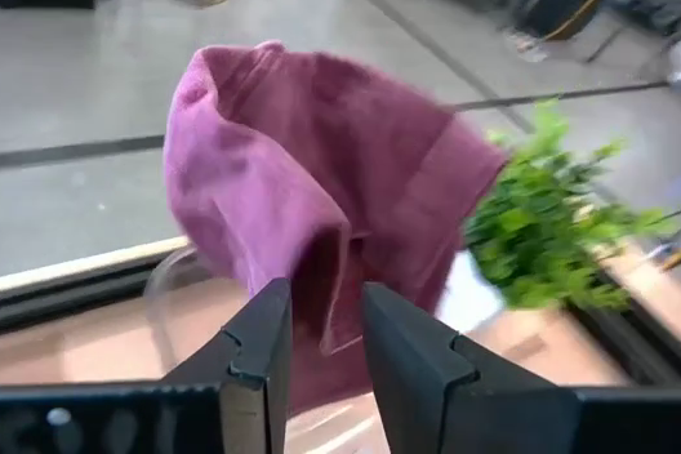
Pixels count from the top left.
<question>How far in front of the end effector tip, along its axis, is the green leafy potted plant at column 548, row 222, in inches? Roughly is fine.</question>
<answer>Approximately 6 in.</answer>
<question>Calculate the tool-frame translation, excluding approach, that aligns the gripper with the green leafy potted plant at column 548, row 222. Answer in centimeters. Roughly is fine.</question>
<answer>Right 14 cm and down 3 cm.</answer>
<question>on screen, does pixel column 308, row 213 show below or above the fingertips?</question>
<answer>Above.</answer>
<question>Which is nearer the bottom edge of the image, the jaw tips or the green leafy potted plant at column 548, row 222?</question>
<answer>The jaw tips.</answer>
